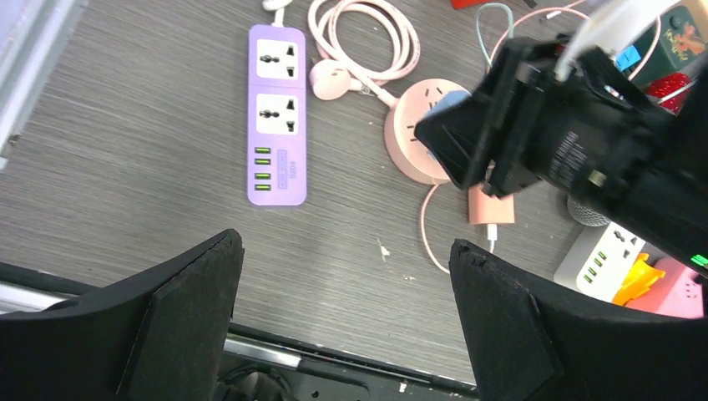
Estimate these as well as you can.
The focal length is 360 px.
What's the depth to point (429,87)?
approx. 35 cm

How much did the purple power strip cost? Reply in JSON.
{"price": null, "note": "can't tell from the photo"}

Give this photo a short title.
Robot gripper above power strips

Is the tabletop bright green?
No, the tabletop is a greyish-brown wood-like surface.

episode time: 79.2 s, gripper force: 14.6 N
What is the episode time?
79.2 s

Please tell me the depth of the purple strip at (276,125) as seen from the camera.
approx. 31 cm

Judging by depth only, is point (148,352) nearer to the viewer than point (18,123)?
yes

